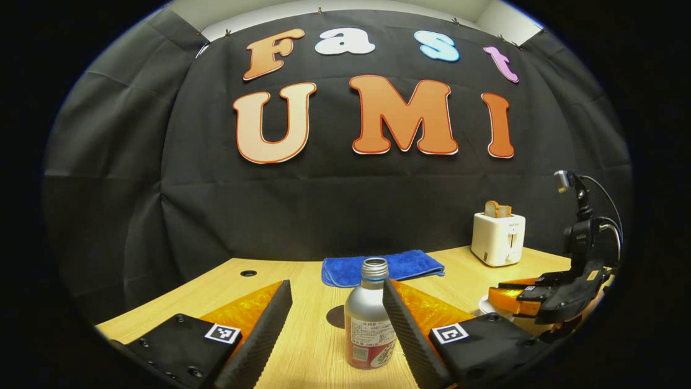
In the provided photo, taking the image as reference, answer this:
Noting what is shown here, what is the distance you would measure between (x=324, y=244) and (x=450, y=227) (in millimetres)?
462

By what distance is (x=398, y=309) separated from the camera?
9.8 cm

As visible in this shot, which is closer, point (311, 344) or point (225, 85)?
point (311, 344)

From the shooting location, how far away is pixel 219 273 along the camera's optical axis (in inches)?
19.69

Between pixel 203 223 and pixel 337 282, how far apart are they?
1.858ft

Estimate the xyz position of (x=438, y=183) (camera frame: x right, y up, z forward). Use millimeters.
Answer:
(328, 43, 643)

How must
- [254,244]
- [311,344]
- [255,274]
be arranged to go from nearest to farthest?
[311,344] < [255,274] < [254,244]

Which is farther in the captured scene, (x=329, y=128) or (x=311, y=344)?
(x=329, y=128)

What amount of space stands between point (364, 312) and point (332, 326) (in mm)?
198

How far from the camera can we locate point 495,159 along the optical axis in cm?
60.9

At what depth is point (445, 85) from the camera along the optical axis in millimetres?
601

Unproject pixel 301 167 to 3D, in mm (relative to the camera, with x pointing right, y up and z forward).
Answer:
(-142, 98, 623)

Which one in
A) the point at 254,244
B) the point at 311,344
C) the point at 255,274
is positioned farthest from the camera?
the point at 254,244

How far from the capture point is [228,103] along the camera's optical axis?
1.941ft

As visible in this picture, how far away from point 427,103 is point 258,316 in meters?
0.77

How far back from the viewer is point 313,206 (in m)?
0.64

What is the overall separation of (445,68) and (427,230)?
774mm

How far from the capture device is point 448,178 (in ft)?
2.09

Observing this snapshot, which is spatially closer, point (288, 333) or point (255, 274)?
point (288, 333)

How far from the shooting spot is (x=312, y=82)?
59.8 centimetres

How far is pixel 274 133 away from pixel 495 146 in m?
0.81

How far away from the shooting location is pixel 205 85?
22.63 inches

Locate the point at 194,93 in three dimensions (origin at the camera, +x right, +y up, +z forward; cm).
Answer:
(-65.5, 51.1, 57.3)
